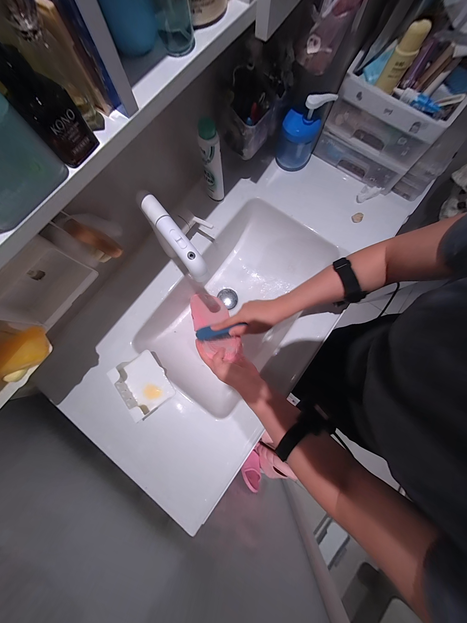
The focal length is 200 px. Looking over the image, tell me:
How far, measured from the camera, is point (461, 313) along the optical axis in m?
0.18

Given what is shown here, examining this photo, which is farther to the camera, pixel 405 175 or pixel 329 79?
pixel 405 175

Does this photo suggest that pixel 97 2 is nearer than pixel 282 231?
Yes

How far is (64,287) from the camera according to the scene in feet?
1.21

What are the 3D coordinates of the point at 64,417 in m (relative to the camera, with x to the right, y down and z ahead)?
(-0.366, 0.230, 0.431)

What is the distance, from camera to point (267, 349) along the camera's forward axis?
0.58 m

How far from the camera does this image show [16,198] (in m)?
0.18

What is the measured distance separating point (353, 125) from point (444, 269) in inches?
18.09

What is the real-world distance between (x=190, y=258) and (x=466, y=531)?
35.3 cm

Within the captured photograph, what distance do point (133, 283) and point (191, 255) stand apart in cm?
29.7

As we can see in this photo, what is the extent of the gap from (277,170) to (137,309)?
53.5 centimetres

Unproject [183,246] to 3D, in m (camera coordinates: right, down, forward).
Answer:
(-0.074, -0.095, 0.290)

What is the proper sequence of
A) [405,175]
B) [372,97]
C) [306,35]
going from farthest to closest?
[405,175], [372,97], [306,35]

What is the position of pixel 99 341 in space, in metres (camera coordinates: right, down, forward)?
(-0.319, 0.070, 0.473)

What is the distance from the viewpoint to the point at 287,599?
50.6cm

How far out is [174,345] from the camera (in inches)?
21.95

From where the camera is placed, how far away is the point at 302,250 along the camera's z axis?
55.9 centimetres

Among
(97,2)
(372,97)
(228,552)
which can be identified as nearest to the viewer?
(97,2)

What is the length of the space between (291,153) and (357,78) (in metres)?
0.16

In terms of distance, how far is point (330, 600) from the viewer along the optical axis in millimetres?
504

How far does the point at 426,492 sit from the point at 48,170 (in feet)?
1.43

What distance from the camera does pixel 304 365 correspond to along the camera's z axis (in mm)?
438
